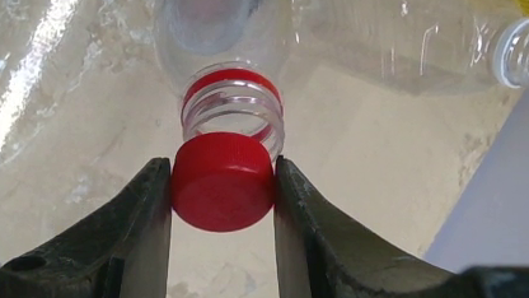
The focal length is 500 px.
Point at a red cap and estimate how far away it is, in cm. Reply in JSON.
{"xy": [221, 171], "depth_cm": 13.4}
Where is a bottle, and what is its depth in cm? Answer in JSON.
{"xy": [408, 27], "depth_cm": 31.6}
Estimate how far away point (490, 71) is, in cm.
29.0
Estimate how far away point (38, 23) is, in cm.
37.7
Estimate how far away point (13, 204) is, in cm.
41.3
